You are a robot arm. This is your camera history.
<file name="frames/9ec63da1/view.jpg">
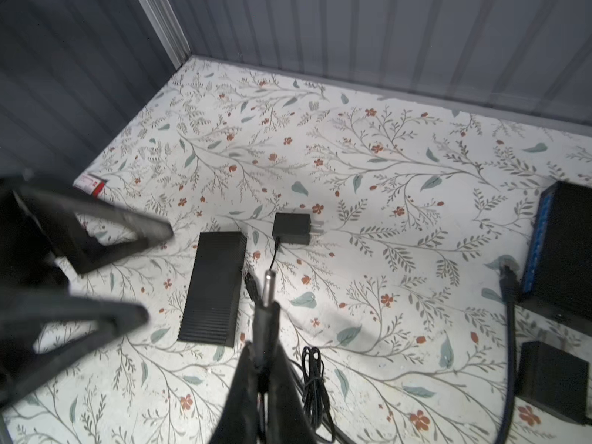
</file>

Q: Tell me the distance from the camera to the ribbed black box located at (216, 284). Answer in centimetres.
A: 32.1 cm.
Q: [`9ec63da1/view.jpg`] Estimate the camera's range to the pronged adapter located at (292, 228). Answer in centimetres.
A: 34.0 cm.
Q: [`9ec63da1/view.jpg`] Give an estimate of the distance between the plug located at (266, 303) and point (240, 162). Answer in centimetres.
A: 39.4 cm.
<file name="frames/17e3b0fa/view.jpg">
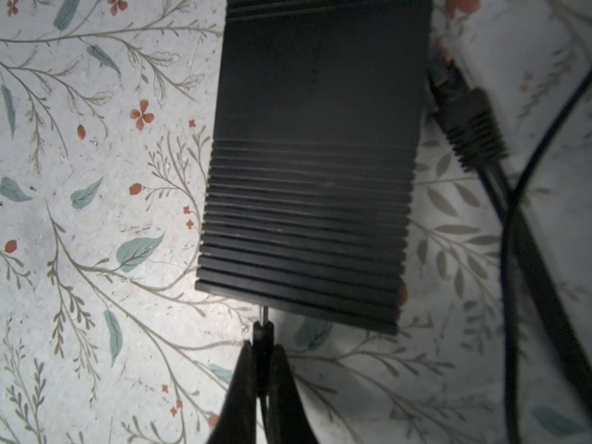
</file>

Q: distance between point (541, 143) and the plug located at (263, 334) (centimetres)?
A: 11.2 cm.
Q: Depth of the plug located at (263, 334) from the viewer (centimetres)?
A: 9.1 cm.
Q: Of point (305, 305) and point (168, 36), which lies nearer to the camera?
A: Point (305, 305).
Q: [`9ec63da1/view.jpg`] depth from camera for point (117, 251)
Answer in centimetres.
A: 14.8 cm.
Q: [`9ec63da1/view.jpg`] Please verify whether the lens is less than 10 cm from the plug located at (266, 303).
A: Yes.
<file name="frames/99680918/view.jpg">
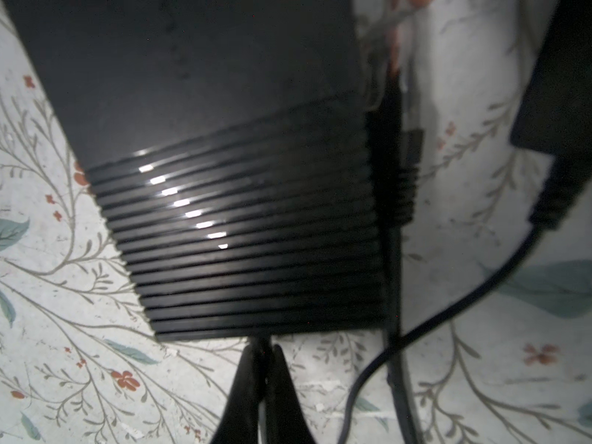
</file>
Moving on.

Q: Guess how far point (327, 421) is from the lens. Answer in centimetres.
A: 12.1 cm.
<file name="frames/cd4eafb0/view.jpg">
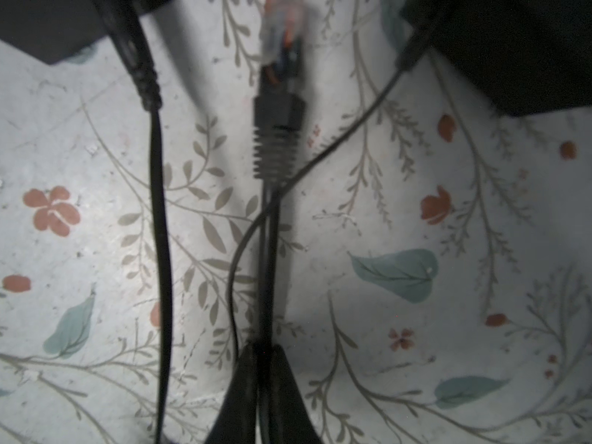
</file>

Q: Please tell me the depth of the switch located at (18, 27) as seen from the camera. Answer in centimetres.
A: 4.6 cm.
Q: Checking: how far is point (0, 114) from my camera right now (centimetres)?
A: 6.3 cm.
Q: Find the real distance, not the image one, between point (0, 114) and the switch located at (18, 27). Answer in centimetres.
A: 3.4 cm.
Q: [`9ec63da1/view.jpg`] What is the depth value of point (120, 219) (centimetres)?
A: 13.1 cm.
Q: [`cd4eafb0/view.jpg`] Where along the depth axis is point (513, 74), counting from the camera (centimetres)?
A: 7.2 cm.
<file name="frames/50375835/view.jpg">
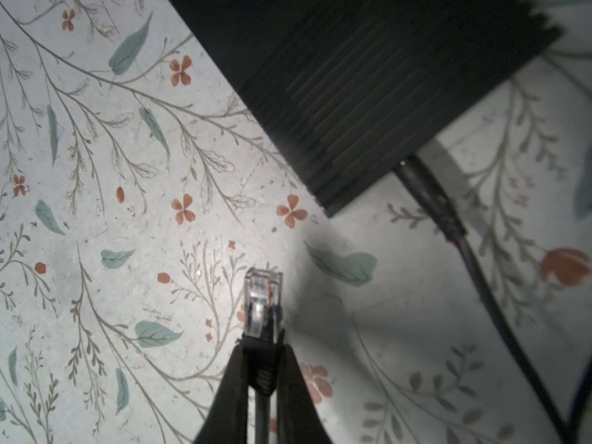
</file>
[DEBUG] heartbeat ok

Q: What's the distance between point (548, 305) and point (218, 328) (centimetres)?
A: 12.2 cm.
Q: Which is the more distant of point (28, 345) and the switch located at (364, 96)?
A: Point (28, 345).
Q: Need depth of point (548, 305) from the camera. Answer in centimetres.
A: 9.1 cm.
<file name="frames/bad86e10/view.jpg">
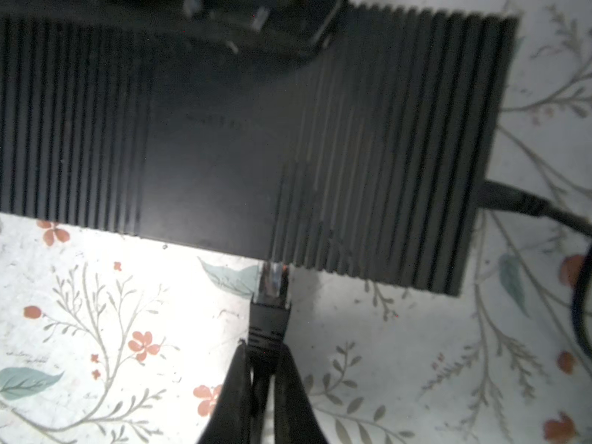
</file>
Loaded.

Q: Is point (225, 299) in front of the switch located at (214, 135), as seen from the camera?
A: No.
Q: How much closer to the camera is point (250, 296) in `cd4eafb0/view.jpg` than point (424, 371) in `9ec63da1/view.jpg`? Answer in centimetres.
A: 18.8 cm.
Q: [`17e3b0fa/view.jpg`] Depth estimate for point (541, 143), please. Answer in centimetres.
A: 9.4 cm.
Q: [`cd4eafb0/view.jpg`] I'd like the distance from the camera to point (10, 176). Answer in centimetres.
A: 6.7 cm.
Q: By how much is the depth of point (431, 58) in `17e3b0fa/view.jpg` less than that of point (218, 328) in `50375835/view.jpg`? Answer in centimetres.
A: 2.4 cm.
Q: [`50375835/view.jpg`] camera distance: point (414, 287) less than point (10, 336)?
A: Yes.
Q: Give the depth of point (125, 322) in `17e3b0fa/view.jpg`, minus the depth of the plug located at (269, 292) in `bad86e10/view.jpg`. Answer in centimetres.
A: 3.9 cm.
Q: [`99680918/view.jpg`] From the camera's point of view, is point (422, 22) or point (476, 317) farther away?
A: Point (476, 317).
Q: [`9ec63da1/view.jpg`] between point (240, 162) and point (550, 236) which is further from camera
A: Point (240, 162).
